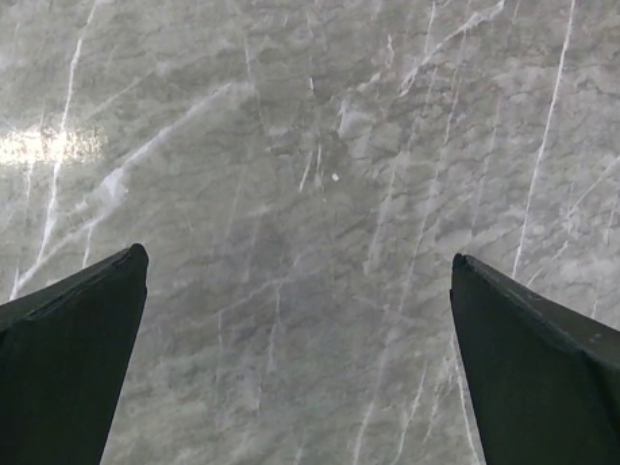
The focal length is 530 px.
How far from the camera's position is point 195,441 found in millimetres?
290

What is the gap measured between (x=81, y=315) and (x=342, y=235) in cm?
21.1

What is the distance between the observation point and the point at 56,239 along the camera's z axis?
263mm

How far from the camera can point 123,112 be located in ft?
0.883

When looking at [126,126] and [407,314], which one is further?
[407,314]

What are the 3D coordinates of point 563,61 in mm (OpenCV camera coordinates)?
(177, -119, 358)

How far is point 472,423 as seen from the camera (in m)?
0.347

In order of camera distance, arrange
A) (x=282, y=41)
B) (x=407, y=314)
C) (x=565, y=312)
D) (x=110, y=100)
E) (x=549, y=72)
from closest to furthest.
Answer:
(x=565, y=312), (x=110, y=100), (x=282, y=41), (x=407, y=314), (x=549, y=72)

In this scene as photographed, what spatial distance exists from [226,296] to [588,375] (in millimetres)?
233

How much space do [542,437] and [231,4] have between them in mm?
264

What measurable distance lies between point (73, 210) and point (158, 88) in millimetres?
76

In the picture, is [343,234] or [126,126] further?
[343,234]

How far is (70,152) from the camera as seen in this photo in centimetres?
26.2

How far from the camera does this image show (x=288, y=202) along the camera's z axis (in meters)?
0.300

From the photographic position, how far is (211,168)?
0.285m

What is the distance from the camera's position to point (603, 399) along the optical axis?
0.071 meters

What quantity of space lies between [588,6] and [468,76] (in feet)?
0.389

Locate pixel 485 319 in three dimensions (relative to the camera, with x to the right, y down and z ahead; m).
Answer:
(0.039, 0.019, 0.119)

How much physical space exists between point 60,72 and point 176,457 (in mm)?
208

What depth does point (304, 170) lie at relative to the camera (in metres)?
0.302

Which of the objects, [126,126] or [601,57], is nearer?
[126,126]

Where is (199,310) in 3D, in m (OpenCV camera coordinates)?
(-0.059, 0.041, 0.287)

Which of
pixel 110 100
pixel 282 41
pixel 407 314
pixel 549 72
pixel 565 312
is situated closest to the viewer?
pixel 565 312
